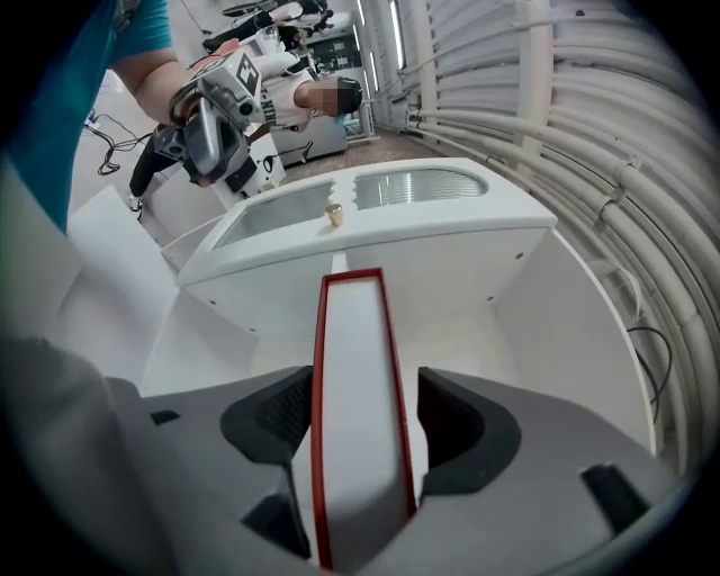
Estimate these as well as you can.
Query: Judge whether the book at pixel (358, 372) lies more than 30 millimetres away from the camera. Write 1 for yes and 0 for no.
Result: 1
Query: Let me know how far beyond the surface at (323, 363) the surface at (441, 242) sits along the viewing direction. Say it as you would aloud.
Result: One hundred twenty-one millimetres.
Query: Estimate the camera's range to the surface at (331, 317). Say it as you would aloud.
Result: Eighty-five millimetres.
